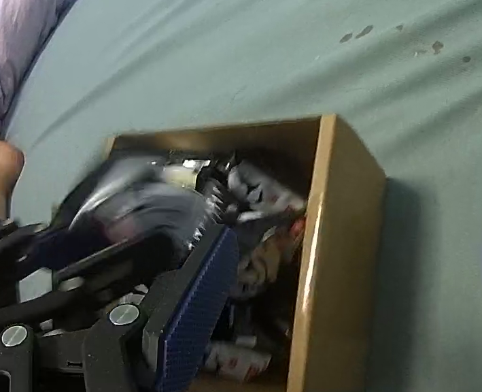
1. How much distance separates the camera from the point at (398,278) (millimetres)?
Approximately 211 millimetres
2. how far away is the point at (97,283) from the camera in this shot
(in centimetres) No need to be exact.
Approximately 17 centimetres
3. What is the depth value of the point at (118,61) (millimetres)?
Approximately 526 millimetres
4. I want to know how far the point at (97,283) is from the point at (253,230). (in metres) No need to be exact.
Approximately 0.08 metres
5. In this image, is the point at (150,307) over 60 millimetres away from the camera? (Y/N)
Y
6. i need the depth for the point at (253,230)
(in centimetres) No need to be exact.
Approximately 20 centimetres
